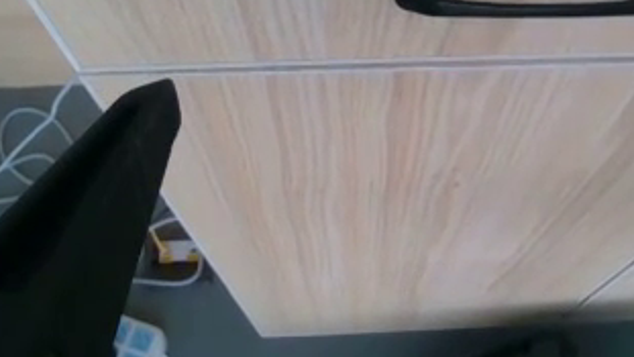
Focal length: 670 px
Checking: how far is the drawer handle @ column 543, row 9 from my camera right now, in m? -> 0.269 metres
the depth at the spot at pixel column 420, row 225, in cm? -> 54.7 centimetres
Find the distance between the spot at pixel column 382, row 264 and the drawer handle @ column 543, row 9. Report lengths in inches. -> 16.1 inches
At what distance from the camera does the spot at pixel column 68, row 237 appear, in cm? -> 9.2 centimetres
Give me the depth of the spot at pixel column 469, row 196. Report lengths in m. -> 0.498 metres
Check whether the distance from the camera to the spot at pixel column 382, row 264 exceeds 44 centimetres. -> yep
